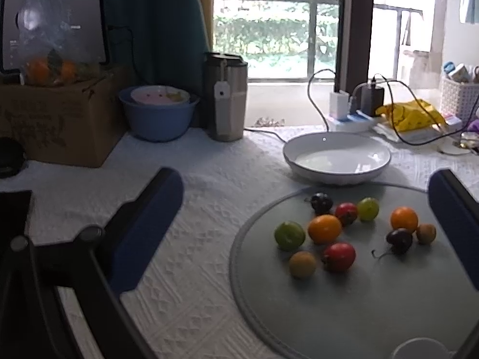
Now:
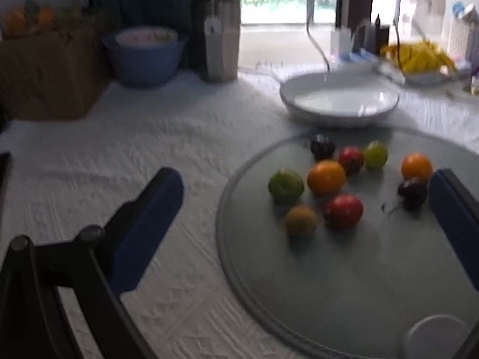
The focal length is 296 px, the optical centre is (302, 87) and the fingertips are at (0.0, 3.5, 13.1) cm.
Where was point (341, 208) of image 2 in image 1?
[337, 253]
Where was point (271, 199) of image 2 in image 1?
[277, 246]
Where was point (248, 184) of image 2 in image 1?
[256, 233]
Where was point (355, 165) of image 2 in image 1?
[349, 218]
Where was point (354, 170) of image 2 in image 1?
[349, 222]
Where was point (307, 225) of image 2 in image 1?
[308, 267]
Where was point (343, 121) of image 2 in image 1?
[341, 178]
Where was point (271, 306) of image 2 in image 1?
[277, 332]
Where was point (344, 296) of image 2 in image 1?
[340, 325]
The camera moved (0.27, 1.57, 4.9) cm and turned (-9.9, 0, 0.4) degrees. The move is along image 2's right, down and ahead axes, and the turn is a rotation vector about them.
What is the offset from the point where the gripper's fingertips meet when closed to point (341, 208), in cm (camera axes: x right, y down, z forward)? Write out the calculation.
Match in image 1: (337, 253)
Lens distortion: too large to triangulate
Estimated depth ≈ 22.2 cm
Right of the camera ≈ 3.1 cm
Down from the camera ≈ 9.7 cm
Offset = (right, down, depth) − fingertips = (3.1, 9.7, 22.2) − (0.0, 3.5, 13.1) = (3.1, 6.2, 9.1) cm
If I closed now, would that point be between the fingertips? no
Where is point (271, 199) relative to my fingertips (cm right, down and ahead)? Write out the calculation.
Match in image 1: (277, 246)
Lens distortion: too large to triangulate
Estimated depth ≈ 26.1 cm
Right of the camera ≈ -2.8 cm
Down from the camera ≈ 10.4 cm
Offset = (right, down, depth) − fingertips = (-2.8, 10.4, 26.1) − (0.0, 3.5, 13.1) = (-2.8, 6.9, 13.0) cm
If I closed now, would that point be between the fingertips? no
